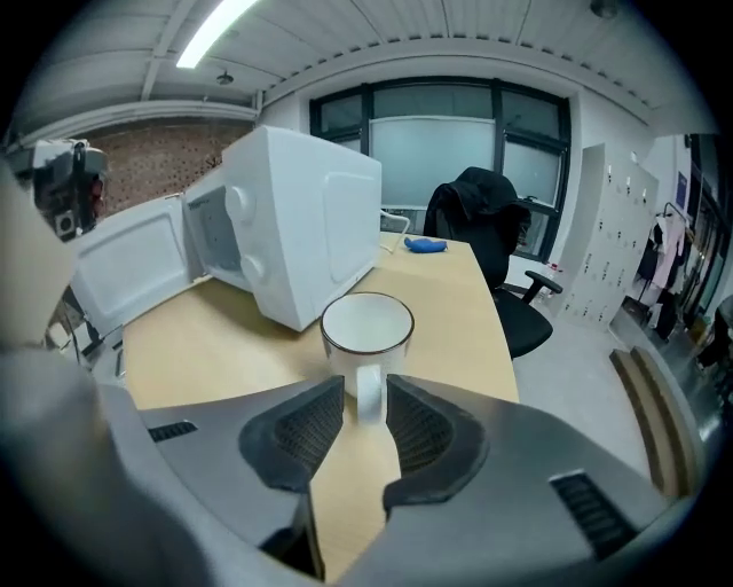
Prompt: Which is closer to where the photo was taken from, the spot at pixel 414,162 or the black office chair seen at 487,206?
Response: the black office chair seen at 487,206

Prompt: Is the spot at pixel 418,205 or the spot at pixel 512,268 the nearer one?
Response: the spot at pixel 512,268

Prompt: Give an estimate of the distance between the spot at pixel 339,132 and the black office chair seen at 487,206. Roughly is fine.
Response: around 2.5 m

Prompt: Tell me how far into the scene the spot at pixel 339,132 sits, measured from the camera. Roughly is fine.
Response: around 2.1 m

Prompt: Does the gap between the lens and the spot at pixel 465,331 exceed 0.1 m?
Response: yes

